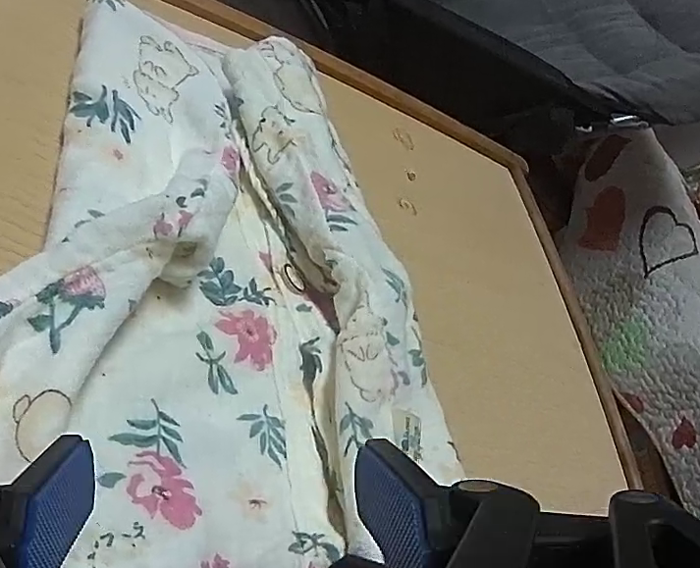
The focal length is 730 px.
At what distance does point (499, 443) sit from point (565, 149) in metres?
0.528

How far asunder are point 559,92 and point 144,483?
0.671 metres

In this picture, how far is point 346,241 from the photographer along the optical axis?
0.315 meters

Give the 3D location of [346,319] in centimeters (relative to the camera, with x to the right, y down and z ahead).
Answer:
(-0.2, 1.5, 30.7)

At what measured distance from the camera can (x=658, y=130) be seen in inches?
58.52

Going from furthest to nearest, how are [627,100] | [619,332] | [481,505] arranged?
[619,332]
[627,100]
[481,505]

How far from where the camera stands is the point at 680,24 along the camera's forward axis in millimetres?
903

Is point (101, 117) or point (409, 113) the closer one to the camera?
point (101, 117)

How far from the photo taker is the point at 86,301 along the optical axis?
0.222 m

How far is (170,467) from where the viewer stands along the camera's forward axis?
23.4 centimetres

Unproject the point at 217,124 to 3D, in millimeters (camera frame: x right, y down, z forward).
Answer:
(-58, -72, 320)

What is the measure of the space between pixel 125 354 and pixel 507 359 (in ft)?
0.799

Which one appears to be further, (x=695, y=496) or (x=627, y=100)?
(x=695, y=496)

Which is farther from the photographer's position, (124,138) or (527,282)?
(527,282)

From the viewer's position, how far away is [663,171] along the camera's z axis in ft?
3.857

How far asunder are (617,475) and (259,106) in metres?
0.307

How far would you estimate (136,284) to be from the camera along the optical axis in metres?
0.238

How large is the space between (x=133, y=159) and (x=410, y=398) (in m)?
0.150

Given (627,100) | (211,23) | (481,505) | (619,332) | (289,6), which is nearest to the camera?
(481,505)

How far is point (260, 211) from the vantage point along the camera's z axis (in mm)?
343

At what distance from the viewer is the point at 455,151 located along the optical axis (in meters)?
0.546

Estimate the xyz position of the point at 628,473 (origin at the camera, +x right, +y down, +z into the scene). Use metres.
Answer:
(0.182, 0.119, 0.437)

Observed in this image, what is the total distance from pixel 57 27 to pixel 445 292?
0.256 metres
